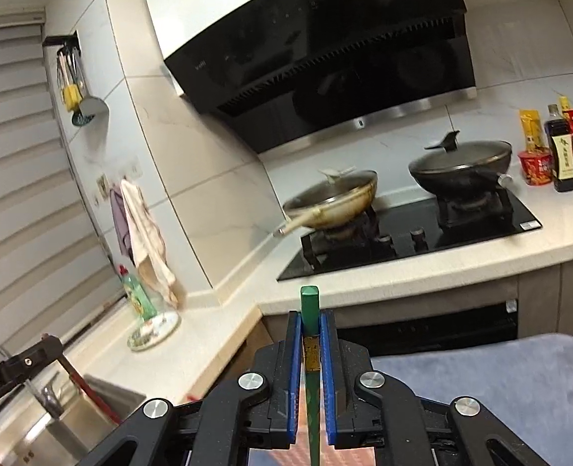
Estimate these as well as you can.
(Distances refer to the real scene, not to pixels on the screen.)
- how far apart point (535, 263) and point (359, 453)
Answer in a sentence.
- Point (359, 453) lies at a distance from point (535, 263) of about 534 mm.
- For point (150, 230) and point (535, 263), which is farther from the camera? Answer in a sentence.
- Comparing point (535, 263) and point (150, 230), the more distant object is point (150, 230).
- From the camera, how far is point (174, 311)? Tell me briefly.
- The distance between the lens and point (174, 311) is 965 mm.
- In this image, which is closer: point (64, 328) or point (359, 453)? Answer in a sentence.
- Of point (64, 328) and point (359, 453), the one in front from the camera's view is point (359, 453).
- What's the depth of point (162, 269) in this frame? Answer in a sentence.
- The distance between the camera and point (162, 269) comes out to 891 mm.
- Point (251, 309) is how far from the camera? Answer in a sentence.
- Seen from the camera, point (251, 309) lies at a depth of 815 mm.
